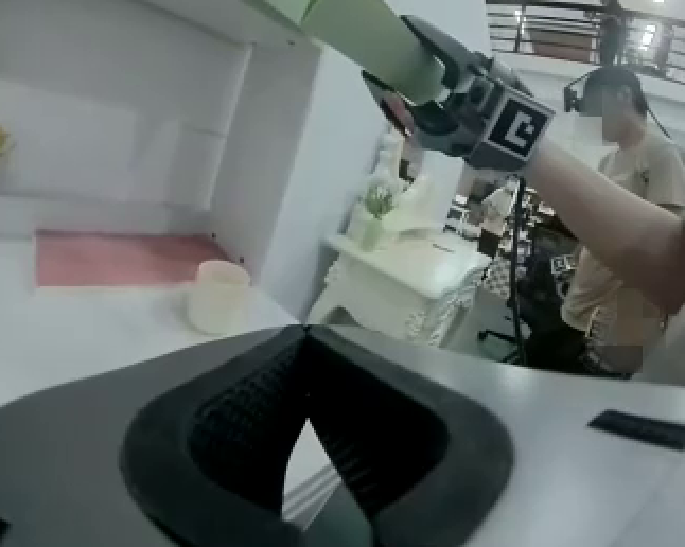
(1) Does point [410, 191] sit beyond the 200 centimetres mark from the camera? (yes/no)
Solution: no
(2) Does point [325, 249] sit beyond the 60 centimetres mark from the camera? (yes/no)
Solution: yes
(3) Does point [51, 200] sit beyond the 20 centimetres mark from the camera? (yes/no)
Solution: yes
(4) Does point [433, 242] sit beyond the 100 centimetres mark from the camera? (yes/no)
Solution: yes
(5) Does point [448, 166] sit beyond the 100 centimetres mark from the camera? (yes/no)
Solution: yes
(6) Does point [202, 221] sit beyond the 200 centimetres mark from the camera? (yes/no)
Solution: no
